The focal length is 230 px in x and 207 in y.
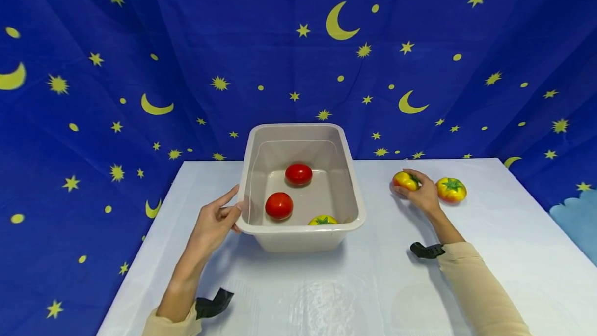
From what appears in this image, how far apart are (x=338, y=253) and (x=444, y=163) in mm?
477

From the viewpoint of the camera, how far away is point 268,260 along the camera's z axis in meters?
0.511

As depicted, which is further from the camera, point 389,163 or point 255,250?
point 389,163

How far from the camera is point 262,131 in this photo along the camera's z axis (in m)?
0.586

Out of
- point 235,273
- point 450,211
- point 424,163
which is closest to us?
point 235,273

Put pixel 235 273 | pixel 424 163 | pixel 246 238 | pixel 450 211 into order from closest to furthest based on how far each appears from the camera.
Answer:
1. pixel 235 273
2. pixel 246 238
3. pixel 450 211
4. pixel 424 163

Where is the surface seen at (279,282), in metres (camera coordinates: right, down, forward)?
(-0.040, 0.263, 0.481)

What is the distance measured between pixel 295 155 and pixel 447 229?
0.411 m

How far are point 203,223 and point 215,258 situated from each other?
0.202 m

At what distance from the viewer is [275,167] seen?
68.9 centimetres

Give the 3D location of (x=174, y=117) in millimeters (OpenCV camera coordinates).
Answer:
(-322, -145, 603)

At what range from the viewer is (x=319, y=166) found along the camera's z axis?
26.98 inches

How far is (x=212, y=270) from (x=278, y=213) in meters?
0.192

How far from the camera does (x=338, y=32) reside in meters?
0.455

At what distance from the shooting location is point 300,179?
2.142 feet

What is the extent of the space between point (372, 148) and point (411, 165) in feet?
0.468

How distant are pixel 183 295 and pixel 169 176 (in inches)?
17.39

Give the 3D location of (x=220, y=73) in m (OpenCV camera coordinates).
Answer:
(-0.167, -0.226, 0.498)

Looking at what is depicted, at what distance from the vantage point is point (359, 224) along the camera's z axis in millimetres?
391

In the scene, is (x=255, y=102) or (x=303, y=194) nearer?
(x=255, y=102)

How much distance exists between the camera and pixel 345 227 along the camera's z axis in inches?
15.52

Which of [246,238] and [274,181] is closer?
[246,238]

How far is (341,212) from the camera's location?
0.578 meters
